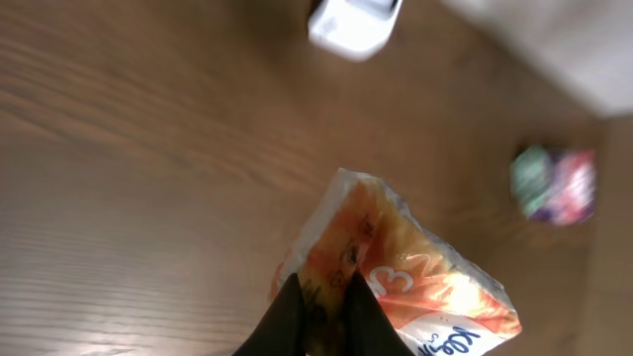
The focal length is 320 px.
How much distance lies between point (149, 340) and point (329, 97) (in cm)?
33.3

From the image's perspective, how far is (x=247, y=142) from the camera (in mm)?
358

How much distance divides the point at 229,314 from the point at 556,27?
25.96 inches

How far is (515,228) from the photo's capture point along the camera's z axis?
24.15 inches

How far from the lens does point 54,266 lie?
0.910ft

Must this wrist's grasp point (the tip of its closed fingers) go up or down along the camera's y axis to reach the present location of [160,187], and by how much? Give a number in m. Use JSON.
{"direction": "up", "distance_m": 0.025}

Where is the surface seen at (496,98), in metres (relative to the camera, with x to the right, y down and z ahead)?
(0.319, -0.144, 0.575)

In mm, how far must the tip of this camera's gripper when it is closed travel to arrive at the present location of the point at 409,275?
30

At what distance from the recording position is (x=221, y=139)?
0.34 metres

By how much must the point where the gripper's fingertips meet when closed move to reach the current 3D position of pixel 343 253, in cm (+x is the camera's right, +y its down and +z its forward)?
(0.7, -1.4, -1.0)

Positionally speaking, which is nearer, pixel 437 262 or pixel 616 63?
pixel 437 262

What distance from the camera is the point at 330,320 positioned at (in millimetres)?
82

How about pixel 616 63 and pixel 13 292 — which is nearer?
pixel 13 292

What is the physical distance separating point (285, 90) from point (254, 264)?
205 mm

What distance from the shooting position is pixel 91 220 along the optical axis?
0.29 m

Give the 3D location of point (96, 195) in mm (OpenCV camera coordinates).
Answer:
(-203, 15, 291)

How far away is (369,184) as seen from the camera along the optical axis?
90 millimetres

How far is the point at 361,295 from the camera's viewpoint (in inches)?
3.09

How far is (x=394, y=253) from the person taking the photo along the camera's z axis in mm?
96

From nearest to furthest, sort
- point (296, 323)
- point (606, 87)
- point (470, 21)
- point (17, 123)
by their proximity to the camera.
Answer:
point (296, 323), point (17, 123), point (470, 21), point (606, 87)

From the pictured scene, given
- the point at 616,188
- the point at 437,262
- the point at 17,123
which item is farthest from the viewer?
the point at 616,188

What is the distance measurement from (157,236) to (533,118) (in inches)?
27.27

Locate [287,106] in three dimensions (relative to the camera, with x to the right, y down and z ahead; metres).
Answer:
(-0.038, -0.085, 0.380)

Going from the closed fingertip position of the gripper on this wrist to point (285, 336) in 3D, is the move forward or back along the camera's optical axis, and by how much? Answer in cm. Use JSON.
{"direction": "back", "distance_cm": 3.4}

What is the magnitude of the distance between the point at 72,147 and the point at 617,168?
1033mm

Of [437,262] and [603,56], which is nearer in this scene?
[437,262]
